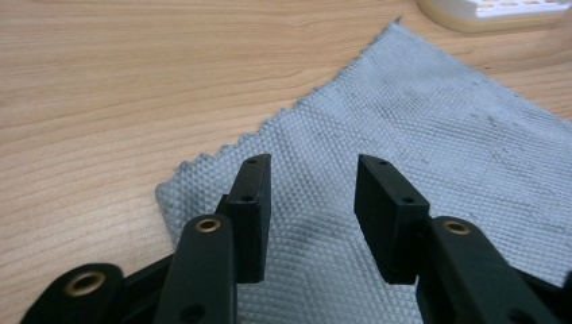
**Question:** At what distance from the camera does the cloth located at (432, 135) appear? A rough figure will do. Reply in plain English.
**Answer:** The depth is 18 centimeters.

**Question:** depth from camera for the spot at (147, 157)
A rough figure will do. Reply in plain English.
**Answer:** 14 centimeters, roughly.

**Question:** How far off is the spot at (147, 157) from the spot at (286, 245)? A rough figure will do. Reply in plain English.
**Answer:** Around 8 centimeters, point to point.

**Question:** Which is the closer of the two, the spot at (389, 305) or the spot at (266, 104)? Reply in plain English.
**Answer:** The spot at (389, 305), it seems.

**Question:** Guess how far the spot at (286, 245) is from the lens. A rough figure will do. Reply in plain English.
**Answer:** Approximately 13 centimeters.

